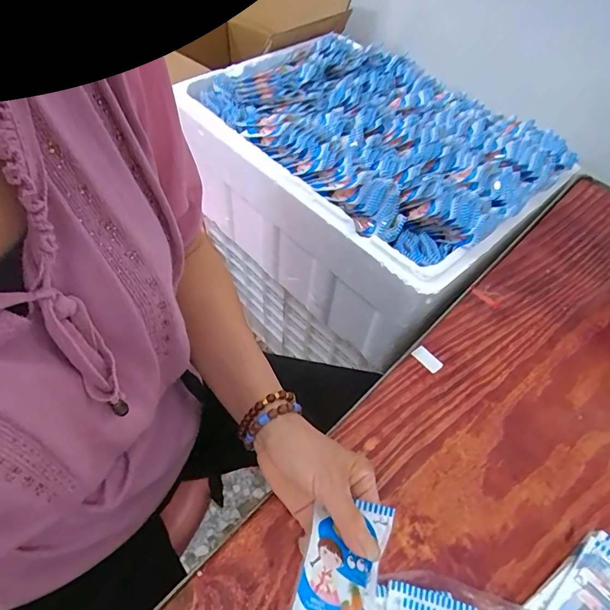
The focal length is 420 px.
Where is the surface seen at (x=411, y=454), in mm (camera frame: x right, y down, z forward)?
(102, 143, 404)

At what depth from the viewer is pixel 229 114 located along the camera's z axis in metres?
0.688

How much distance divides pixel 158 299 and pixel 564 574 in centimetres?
37.9

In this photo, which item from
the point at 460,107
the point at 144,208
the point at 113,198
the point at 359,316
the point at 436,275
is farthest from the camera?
the point at 460,107

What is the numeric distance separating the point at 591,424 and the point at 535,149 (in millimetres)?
399

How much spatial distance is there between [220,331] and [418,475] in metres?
0.230

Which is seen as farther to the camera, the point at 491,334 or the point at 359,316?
the point at 359,316

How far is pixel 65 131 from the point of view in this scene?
0.695 ft

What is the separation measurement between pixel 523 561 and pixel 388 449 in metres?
0.138

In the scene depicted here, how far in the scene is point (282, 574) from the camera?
0.347m

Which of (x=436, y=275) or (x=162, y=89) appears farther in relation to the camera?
(x=436, y=275)

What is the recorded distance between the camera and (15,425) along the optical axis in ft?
0.680

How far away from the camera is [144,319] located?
27.3 centimetres

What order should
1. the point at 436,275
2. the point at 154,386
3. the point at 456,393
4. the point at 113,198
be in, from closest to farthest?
1. the point at 113,198
2. the point at 154,386
3. the point at 456,393
4. the point at 436,275

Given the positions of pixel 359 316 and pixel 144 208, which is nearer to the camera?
pixel 144 208

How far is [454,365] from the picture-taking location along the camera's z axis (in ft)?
1.520

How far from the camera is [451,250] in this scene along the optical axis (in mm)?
538

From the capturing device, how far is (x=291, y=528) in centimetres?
36.5

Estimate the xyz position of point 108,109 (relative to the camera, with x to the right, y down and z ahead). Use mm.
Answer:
(-111, -110, 238)

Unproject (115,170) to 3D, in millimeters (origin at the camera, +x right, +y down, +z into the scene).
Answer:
(-109, -77, 243)

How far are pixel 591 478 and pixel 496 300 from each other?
0.680ft

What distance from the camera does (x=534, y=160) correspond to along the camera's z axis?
60.3 centimetres

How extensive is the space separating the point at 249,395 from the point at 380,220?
0.305 meters
